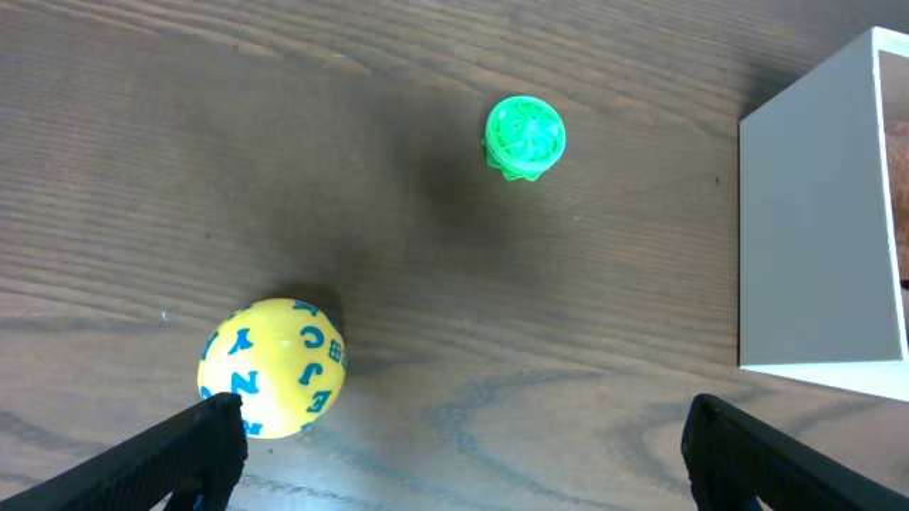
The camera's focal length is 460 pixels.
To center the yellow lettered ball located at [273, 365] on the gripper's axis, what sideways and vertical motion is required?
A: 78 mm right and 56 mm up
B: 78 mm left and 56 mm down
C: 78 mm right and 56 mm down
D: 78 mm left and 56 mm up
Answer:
B
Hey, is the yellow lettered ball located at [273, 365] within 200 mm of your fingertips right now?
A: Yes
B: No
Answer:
A
